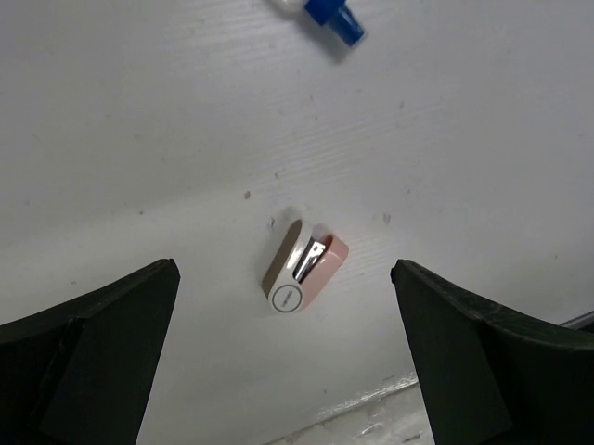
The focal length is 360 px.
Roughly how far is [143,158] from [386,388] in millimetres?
272

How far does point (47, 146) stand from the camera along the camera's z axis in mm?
217

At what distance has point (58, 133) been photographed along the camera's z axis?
0.712 feet

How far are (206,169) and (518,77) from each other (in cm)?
24.8

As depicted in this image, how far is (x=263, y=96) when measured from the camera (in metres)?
0.24

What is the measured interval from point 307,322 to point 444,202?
14.5 cm

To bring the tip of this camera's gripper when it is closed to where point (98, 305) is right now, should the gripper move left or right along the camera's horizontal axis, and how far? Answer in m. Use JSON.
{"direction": "left", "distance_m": 0.047}

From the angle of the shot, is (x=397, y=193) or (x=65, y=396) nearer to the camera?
(x=65, y=396)

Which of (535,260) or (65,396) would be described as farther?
(535,260)

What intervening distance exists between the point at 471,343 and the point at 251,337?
8.46 inches

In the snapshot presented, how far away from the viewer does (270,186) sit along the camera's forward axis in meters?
0.25

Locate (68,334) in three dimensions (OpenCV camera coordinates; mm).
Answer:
(-51, 24, 80)

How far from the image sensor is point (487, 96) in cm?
27.8

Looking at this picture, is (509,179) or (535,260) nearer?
(509,179)

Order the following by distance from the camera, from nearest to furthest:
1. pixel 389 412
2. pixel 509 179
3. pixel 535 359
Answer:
pixel 535 359 → pixel 509 179 → pixel 389 412

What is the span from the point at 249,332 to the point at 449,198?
190 millimetres

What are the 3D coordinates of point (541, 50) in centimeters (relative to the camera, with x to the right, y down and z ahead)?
(18.8, -13.8, 28.0)

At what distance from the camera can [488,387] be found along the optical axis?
78 millimetres

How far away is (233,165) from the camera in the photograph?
24.5 centimetres

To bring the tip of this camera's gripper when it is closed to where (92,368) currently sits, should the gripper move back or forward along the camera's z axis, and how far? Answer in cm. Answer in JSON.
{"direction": "back", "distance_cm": 6.0}

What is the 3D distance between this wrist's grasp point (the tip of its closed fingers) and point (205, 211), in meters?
0.12

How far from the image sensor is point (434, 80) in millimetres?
265

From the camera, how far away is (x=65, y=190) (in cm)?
22.5

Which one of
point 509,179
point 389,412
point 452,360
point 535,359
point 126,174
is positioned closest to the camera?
point 535,359

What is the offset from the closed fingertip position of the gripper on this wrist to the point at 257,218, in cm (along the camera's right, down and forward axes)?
(-2.4, -2.3, 10.8)

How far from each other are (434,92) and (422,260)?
5.17 inches

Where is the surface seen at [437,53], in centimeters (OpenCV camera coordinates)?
(10.0, -12.6, 26.1)
